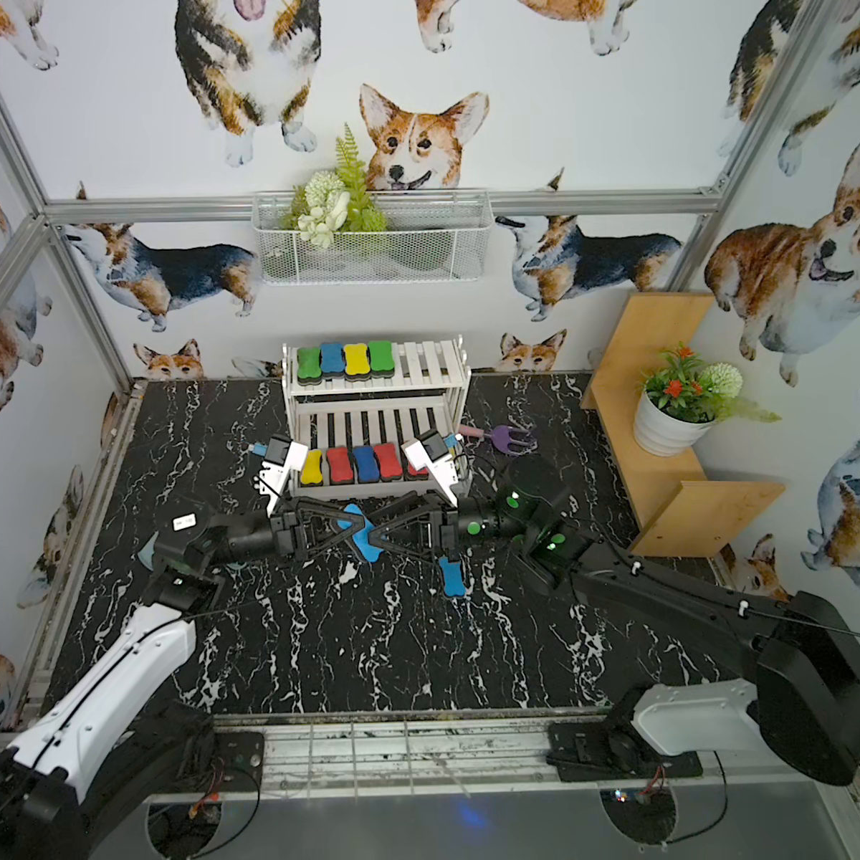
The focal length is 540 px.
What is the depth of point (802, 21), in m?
0.762
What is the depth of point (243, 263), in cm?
105.5
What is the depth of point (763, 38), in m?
0.784
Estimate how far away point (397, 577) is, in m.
0.933
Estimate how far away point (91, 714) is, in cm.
45.6
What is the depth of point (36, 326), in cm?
93.2
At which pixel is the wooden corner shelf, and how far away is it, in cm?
(677, 512), 83.1 cm
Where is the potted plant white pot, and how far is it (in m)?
(683, 396), 0.902 m
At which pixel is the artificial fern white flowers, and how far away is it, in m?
(329, 204), 0.804 m
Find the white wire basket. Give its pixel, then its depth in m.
(423, 226), 0.955 m
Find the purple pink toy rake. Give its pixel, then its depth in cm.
(505, 436), 113.1 cm
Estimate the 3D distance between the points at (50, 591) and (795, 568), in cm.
123.8
